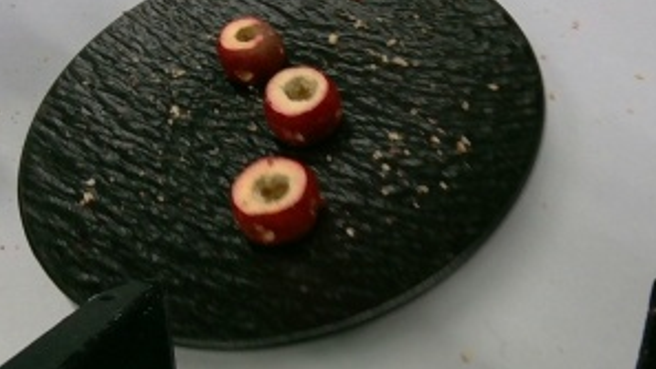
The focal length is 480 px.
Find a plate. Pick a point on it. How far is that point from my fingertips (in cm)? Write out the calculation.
Where the fingertips would meet: pixel (396, 277), depth ≈ 11.2 cm
Plate: pixel (146, 133), depth ≈ 20.8 cm
Ahead = object depth - fingertip depth = 20.8 - 11.2 = 9.6 cm
Right of the fingertips ≈ -10.1 cm
Down from the fingertips ≈ -5.7 cm
Straight-line distance = √(ahead² + right² + down²) = √(9.6² + (-10.1)² + (-5.7)²) = 15.1 cm
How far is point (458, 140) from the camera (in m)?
0.180
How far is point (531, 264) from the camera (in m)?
0.168
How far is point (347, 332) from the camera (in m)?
0.164
